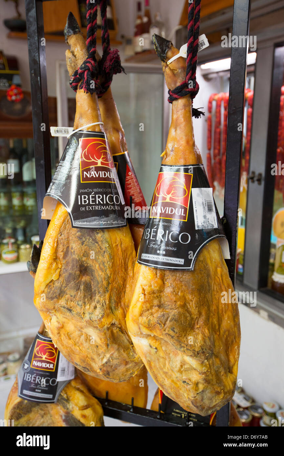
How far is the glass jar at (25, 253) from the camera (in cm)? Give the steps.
Opposite edges: (25, 243), (25, 262)
Actual size ≈ 14.8 cm
Size in the image = 262 - 243 = 19 px
Focal length ≈ 340 px
Distance = focal length × actual size / size in the image = 340 × 14.8 / 19 = 264.8 cm
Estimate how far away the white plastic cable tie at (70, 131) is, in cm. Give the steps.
Opposite edges: (50, 130), (102, 124)
Actual size ≈ 12.0 cm
Size in the image = √((102 - 50)² + (130 - 124)²) = 52 px
Distance = focal length × actual size / size in the image = 340 × 12.0 / 52 = 78.5 cm
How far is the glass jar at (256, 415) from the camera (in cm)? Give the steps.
Opposite edges: (254, 403), (258, 426)
Actual size ≈ 12.9 cm
Size in the image = √((258 - 254)² + (426 - 403)²) = 23 px
Distance = focal length × actual size / size in the image = 340 × 12.9 / 23 = 190.7 cm
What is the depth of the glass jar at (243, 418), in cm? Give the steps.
Opposite edges: (241, 408), (248, 426)
Actual size ≈ 10.6 cm
Size in the image = √((248 - 241)² + (426 - 408)²) = 19 px
Distance = focal length × actual size / size in the image = 340 × 10.6 / 19 = 189.7 cm
